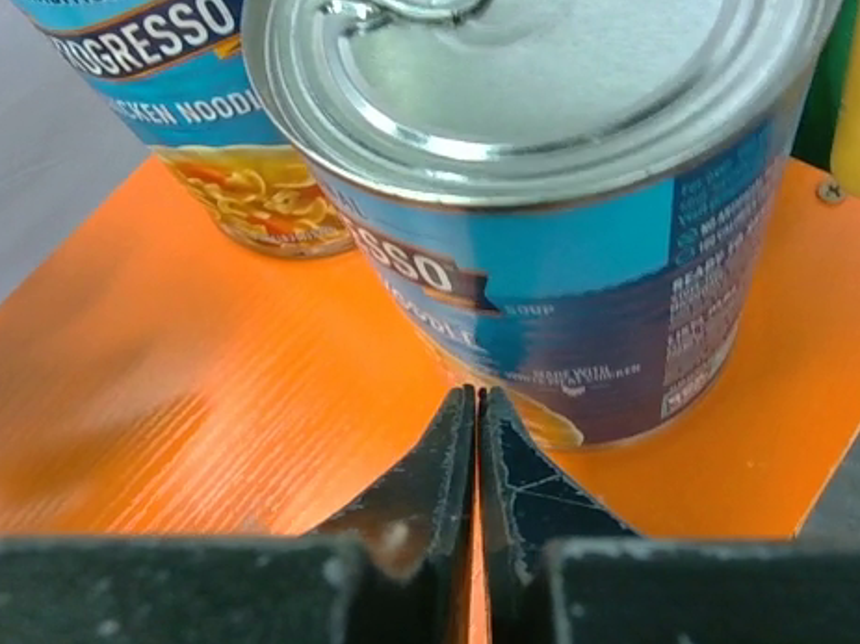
**What left-right shift would put the TCP in line with the tin located at 535,84?**
right: 0.9 centimeters

